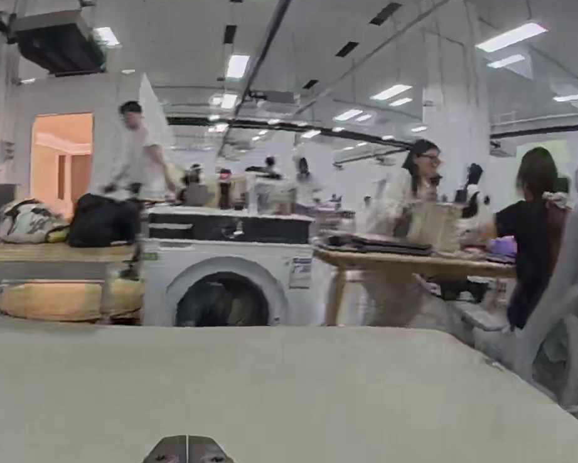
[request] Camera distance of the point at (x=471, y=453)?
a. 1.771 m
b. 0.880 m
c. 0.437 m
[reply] c. 0.437 m
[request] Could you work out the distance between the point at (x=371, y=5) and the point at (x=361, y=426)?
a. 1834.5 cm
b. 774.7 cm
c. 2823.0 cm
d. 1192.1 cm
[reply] b. 774.7 cm
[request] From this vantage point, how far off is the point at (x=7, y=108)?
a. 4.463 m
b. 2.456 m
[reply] a. 4.463 m
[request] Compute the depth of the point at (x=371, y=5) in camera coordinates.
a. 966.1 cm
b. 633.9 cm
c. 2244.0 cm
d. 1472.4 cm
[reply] b. 633.9 cm
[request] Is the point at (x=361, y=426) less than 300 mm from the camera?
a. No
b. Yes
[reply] a. No
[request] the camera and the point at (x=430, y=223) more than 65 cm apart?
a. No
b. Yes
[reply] b. Yes
